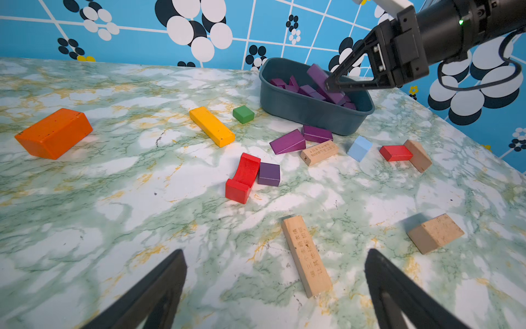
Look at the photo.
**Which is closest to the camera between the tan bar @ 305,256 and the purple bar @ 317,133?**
The tan bar is nearer the lens.

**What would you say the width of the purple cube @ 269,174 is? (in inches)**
The purple cube @ 269,174: about 1.2 in.

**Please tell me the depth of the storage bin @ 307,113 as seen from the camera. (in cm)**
The depth is 36.9 cm.

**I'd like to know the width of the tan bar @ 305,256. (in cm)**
My estimate is 2.8 cm.

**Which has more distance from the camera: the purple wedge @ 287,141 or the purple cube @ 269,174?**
The purple wedge is more distant.

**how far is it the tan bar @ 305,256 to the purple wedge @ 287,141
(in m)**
I get 0.179 m.

